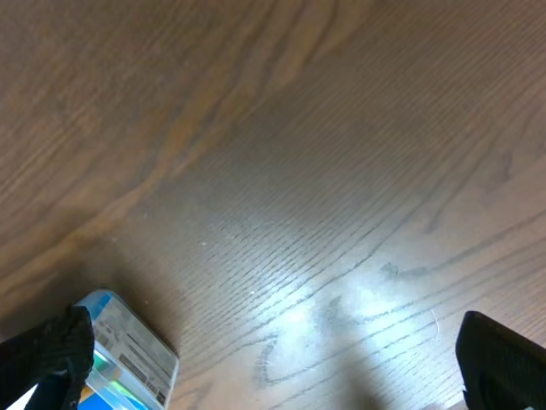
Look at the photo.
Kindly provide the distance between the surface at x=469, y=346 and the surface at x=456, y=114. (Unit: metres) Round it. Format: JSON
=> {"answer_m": 0.25}
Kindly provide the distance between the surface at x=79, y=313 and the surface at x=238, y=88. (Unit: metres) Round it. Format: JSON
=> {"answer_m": 0.23}
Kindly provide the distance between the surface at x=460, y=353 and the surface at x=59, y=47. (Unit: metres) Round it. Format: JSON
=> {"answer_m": 0.33}
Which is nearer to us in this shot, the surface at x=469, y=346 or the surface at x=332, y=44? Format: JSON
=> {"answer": "surface at x=469, y=346"}
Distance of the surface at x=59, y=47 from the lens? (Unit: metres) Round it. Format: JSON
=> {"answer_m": 0.28}
